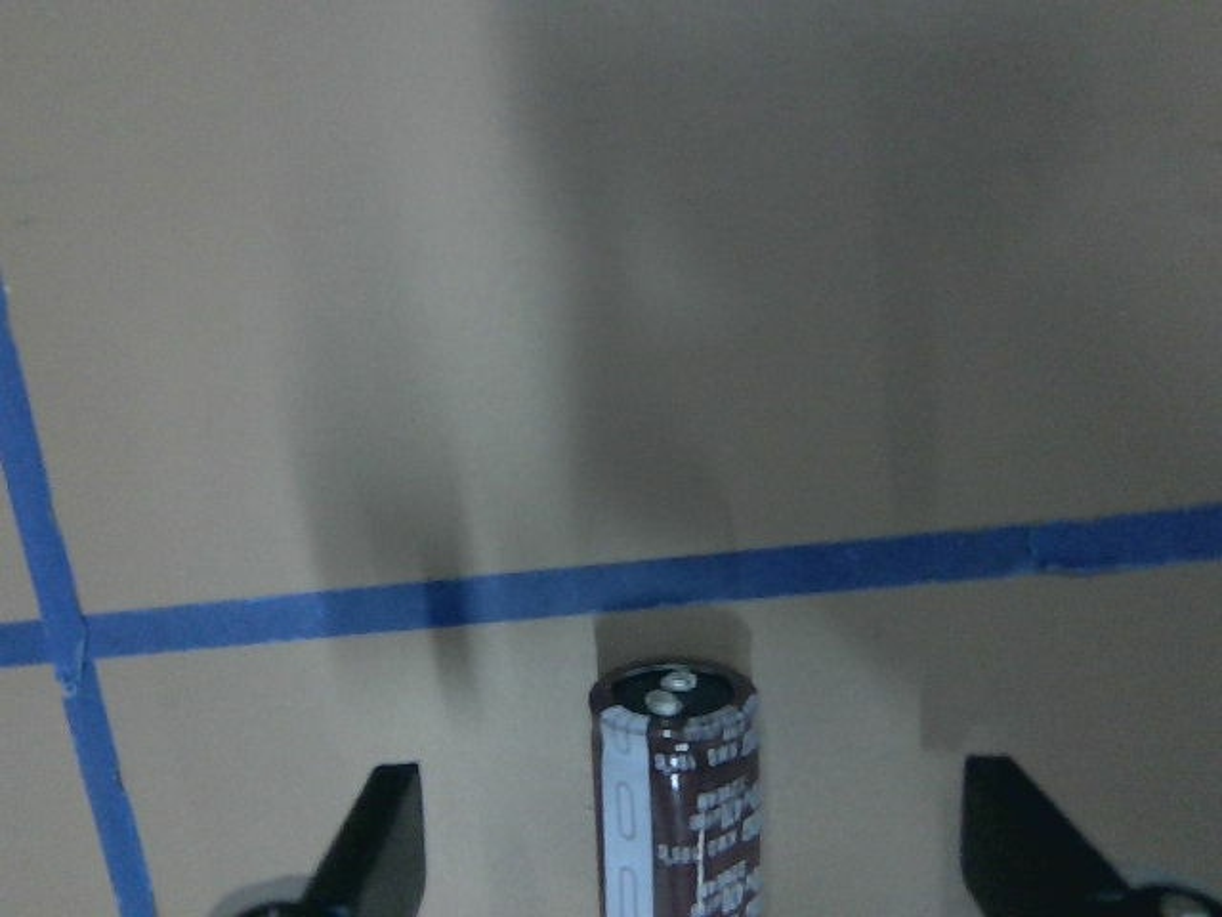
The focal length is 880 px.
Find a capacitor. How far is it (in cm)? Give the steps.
Position in the image: (676, 734)
Endpoints: (595, 792), (759, 786)
Apparent span = √((759 - 595)² + (792 - 786)²) = 164 px
Actual span ≈ 2.8 cm
Depth = focal length · actual span / apparent span = 880 · 2.8 / 164 = 15.0 cm
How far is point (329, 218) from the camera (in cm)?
16.7
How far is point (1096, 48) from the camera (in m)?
0.146
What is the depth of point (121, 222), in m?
0.172
